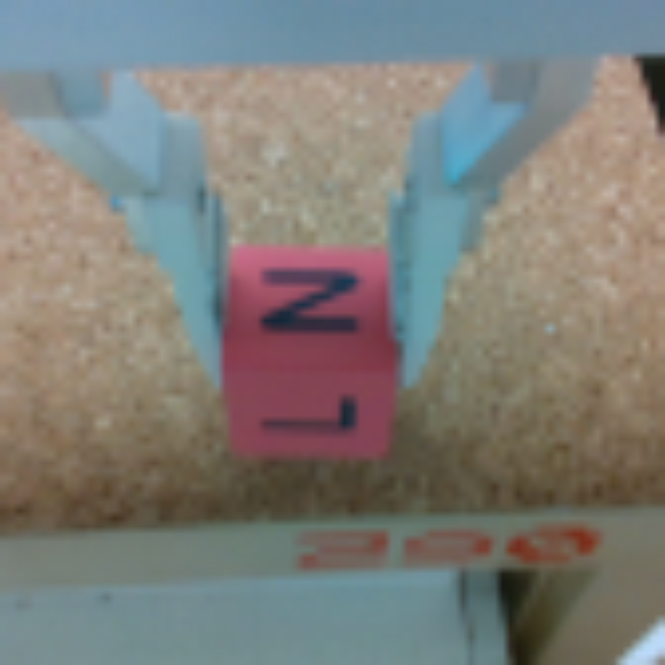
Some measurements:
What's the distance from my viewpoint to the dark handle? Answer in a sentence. I can't find the dark handle in this picture.
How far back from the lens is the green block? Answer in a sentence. I can't find the green block in this picture.
